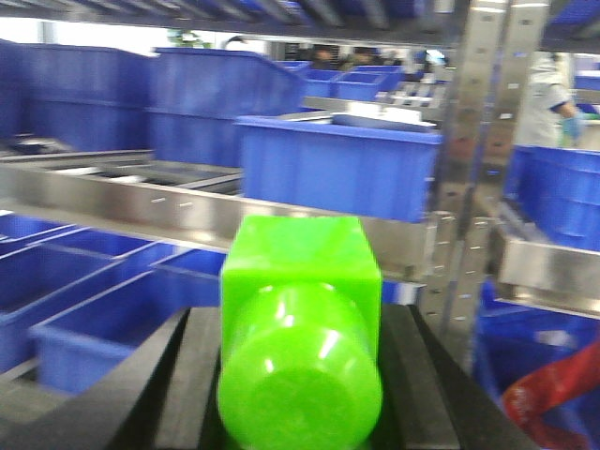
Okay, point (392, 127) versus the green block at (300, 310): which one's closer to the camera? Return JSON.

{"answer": "green block at (300, 310)"}

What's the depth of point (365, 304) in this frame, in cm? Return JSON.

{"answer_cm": 9.4}

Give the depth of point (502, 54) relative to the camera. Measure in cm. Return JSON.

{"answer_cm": 78.4}

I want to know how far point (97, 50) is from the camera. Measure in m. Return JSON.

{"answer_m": 1.352}

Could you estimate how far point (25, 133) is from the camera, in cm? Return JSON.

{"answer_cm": 157.3}

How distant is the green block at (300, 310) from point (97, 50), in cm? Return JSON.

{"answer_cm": 146.0}

